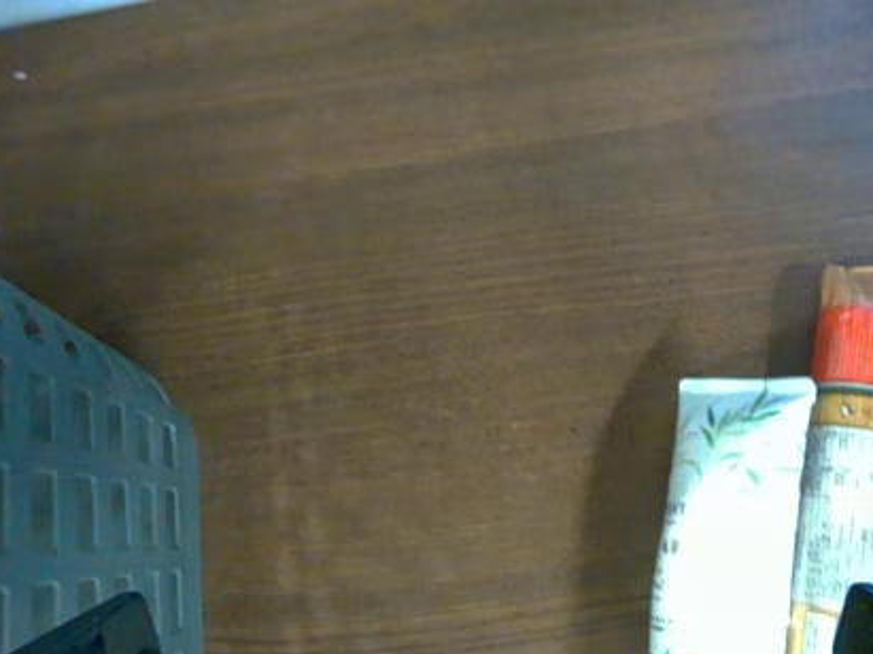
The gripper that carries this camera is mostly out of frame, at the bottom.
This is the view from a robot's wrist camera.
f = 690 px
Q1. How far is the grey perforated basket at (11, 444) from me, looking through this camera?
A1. 21.7 cm

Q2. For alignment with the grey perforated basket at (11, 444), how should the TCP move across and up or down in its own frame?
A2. left by 15.5 cm, down by 4.1 cm

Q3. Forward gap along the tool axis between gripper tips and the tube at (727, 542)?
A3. 16.7 cm

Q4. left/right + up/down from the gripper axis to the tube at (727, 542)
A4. right by 9.8 cm, down by 12.0 cm

